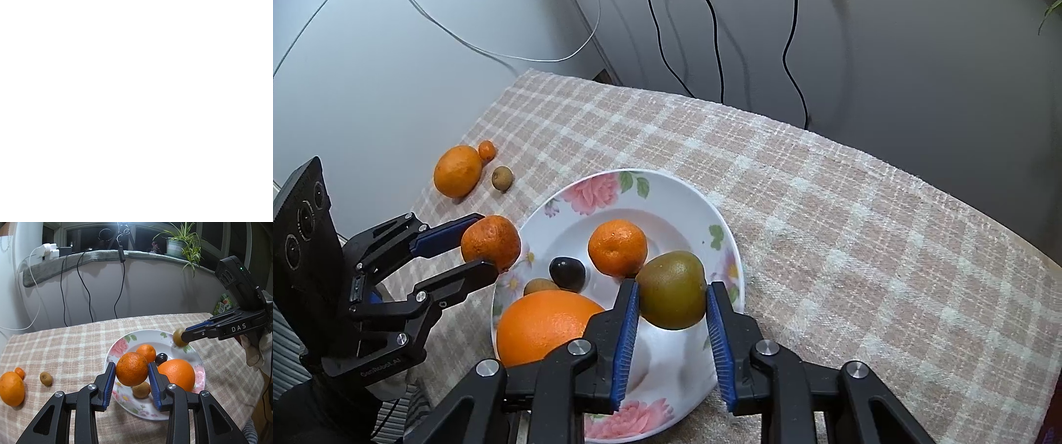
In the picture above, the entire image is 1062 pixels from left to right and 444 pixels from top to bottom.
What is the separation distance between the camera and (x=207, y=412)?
4.6 cm

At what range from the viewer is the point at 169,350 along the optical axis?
232 mm

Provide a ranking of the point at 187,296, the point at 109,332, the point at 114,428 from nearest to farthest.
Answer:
the point at 114,428 → the point at 109,332 → the point at 187,296

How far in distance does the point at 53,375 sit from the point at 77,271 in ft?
1.140

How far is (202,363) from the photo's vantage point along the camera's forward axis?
18.7cm

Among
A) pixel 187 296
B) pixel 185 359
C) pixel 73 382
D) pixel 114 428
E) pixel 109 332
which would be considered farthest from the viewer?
pixel 187 296

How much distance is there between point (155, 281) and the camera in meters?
0.470

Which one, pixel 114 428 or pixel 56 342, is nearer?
pixel 114 428

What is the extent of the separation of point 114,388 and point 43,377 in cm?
13.8

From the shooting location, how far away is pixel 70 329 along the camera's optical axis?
27.0cm

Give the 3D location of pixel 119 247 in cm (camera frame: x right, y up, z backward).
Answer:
(-5.6, 31.1, -32.1)

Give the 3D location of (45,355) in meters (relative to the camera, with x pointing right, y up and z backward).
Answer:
(-0.210, -0.051, -0.196)

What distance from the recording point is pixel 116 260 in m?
0.358

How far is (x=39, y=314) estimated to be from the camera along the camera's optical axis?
1.210 feet

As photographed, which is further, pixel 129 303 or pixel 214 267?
pixel 214 267

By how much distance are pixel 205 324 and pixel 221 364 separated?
15.9cm

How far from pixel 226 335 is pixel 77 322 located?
0.535 m

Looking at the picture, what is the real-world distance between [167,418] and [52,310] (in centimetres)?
53.8

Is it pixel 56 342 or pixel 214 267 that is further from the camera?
pixel 214 267

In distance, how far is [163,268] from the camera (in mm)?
434

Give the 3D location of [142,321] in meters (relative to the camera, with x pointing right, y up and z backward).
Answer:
(0.018, 0.034, -0.330)

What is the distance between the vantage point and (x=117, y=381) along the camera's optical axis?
0.526 feet

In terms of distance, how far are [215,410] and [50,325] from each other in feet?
1.976
